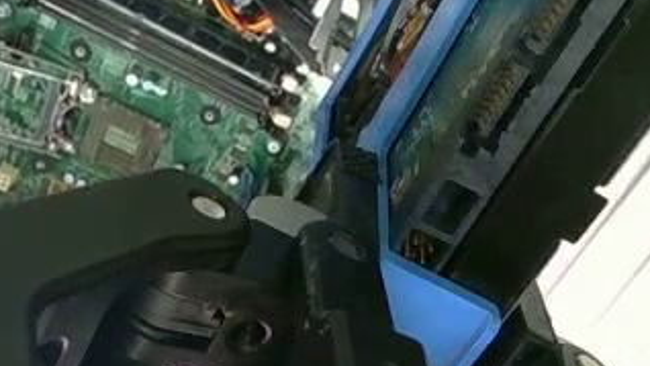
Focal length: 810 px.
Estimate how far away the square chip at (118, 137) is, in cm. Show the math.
Actual span ≈ 4.2 cm
Edge pixels: (86, 125), (158, 154)
Span in the image = √((158 - 86)² + (154 - 125)²) = 78 px
Distance from the camera = focal length × actual span / span in the image = 810 × 4.2 / 78 = 43.6 cm
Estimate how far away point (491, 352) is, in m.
0.137
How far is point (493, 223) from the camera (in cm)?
12.2
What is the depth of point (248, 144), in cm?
45.7
